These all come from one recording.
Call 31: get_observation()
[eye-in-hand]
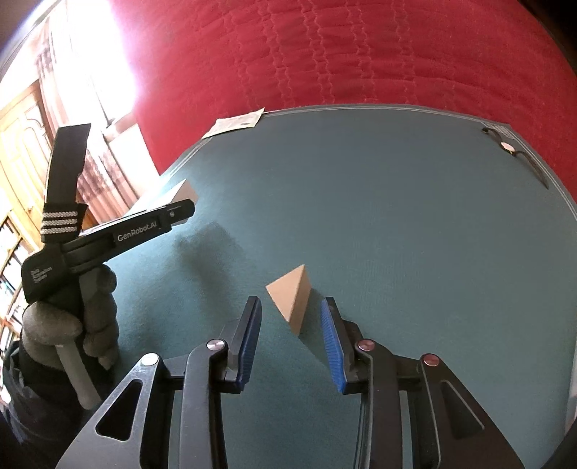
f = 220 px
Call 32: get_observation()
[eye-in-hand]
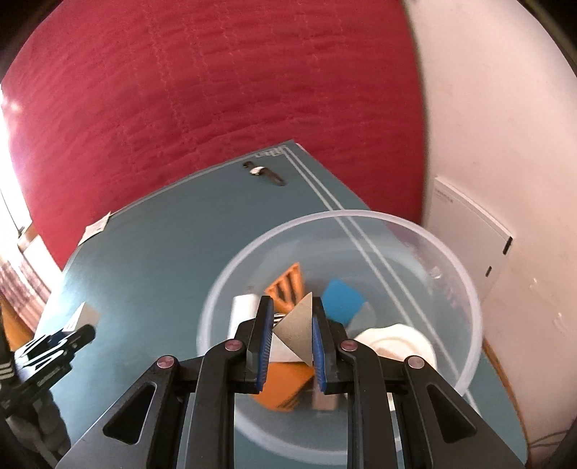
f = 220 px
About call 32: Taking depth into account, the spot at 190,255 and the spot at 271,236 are 5.6 inches apart.
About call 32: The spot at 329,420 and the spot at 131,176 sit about 29.9 inches from each other.
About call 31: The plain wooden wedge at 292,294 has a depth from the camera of 4.9 inches.
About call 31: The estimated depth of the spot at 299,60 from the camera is 15.2 inches.
